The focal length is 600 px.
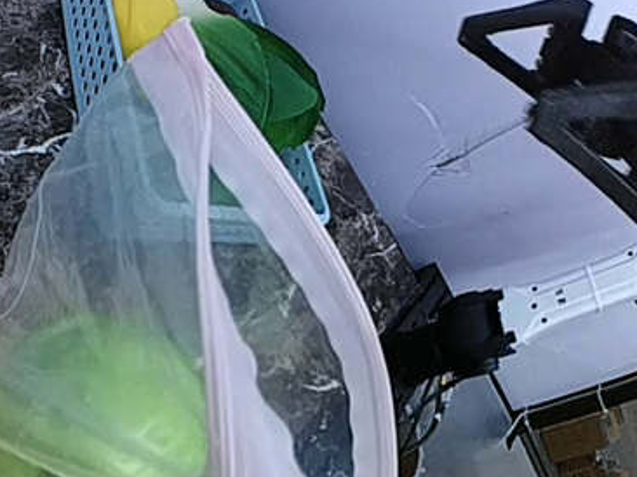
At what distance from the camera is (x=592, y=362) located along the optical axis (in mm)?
816

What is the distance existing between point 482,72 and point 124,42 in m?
0.492

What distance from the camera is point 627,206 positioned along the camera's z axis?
0.778 ft

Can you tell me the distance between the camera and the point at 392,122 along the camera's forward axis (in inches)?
33.06

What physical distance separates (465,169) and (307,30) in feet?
1.001

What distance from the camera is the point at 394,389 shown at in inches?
25.48

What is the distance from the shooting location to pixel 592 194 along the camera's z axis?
0.739 m

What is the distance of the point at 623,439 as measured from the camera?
320.0cm

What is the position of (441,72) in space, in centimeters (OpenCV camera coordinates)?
(17.0, -22.5, 78.4)

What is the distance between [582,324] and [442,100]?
1.234ft

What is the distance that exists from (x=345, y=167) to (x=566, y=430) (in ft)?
9.082

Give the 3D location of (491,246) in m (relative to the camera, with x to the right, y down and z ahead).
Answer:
(0.248, 0.011, 0.832)

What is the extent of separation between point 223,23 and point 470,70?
0.406 meters

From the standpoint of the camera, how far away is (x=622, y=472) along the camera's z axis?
3.020m

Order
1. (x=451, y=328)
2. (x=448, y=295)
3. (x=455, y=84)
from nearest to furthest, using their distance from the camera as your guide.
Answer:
(x=451, y=328), (x=455, y=84), (x=448, y=295)

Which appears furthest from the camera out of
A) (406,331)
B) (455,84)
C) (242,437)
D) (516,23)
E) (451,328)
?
(455,84)

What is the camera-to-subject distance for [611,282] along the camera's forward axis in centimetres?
55.9

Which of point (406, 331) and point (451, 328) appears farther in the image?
point (406, 331)

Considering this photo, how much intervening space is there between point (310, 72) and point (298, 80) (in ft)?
0.085

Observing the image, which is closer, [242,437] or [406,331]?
[242,437]

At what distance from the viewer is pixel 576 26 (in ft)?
0.971

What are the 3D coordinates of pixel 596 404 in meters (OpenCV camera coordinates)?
(0.427, 0.247, 0.822)

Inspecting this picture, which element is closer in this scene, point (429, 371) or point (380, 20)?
point (429, 371)
